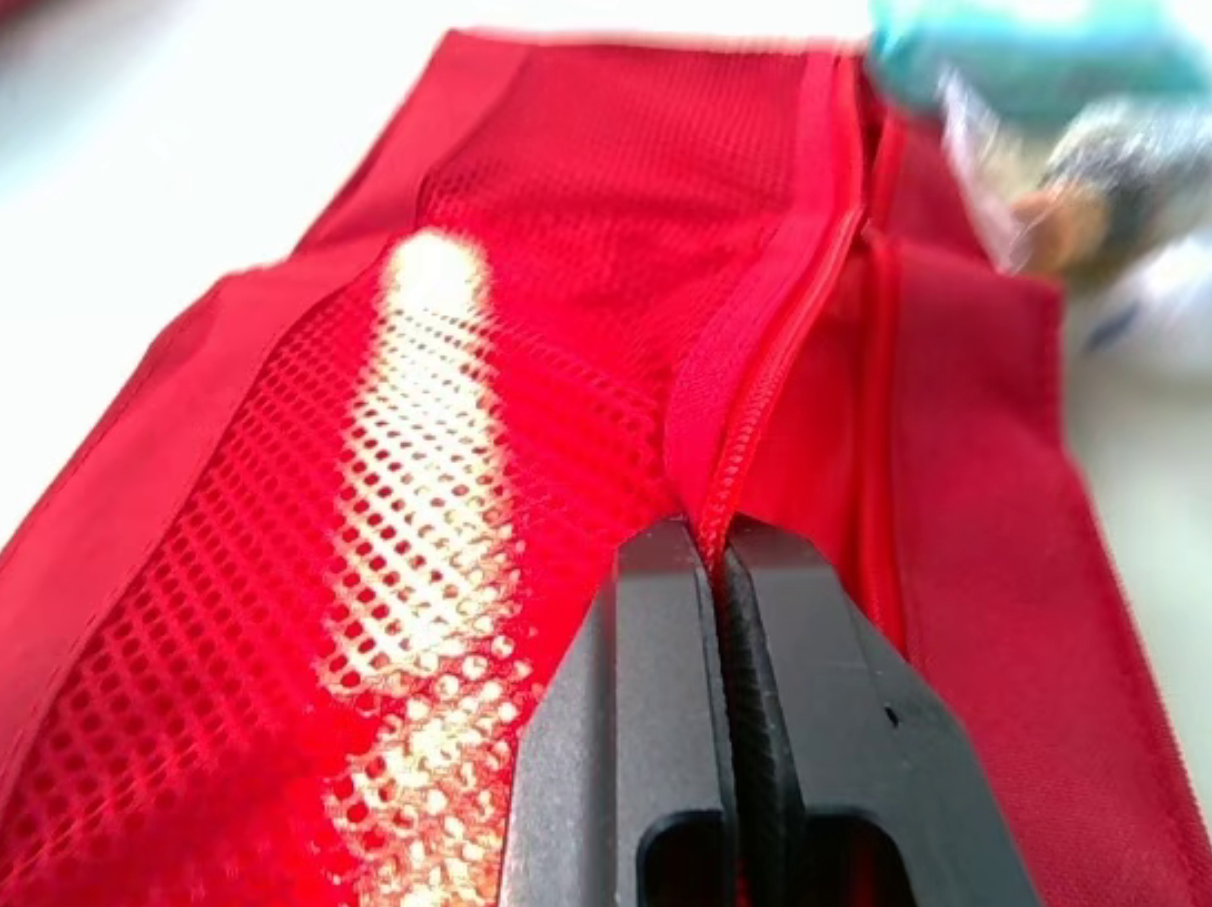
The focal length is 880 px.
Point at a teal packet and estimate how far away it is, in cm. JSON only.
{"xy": [1035, 67], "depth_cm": 22.3}
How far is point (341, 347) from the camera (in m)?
0.172
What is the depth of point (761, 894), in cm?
6.3
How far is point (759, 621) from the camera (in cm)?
7.2
